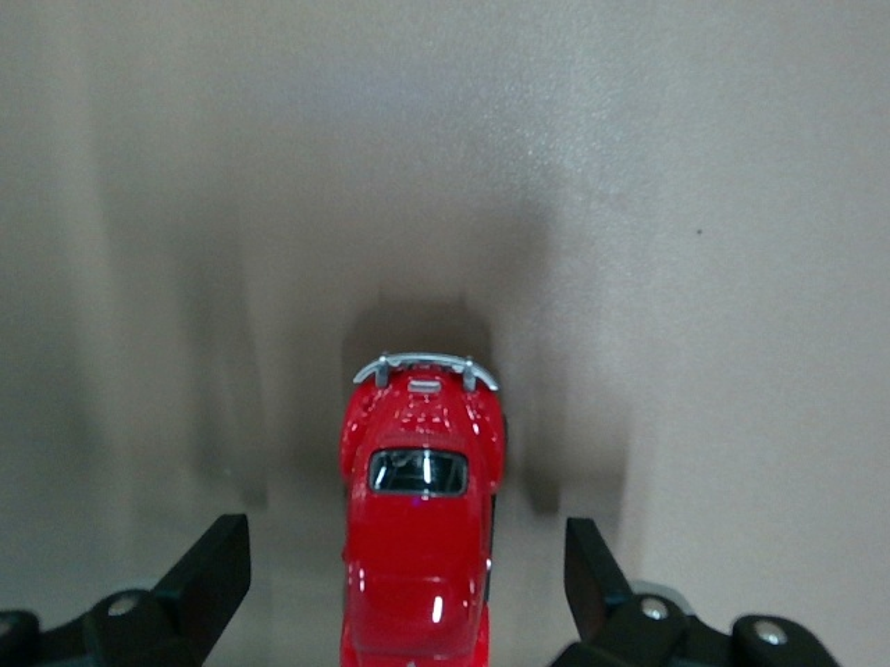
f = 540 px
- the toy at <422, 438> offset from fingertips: Right by 0cm, up by 4cm and back by 3cm
